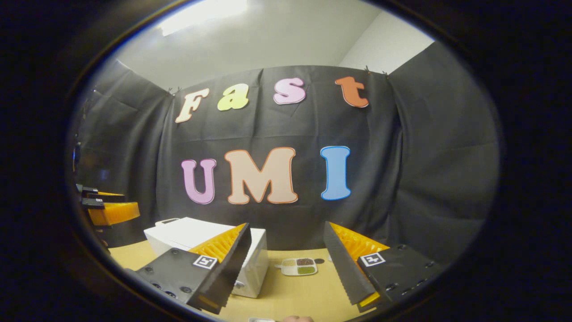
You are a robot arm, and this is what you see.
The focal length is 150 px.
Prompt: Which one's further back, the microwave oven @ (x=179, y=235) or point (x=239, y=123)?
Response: point (x=239, y=123)

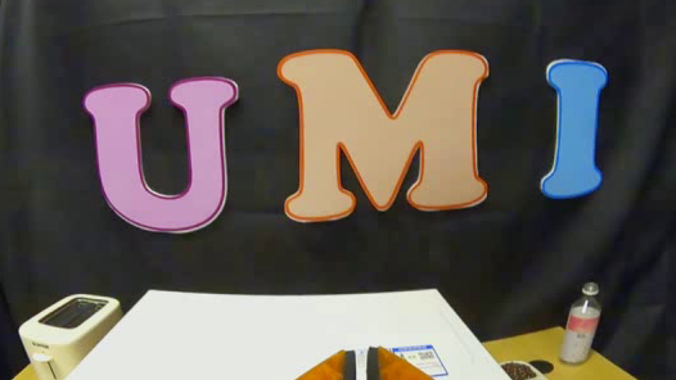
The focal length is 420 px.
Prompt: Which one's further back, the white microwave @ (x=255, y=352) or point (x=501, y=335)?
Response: point (x=501, y=335)

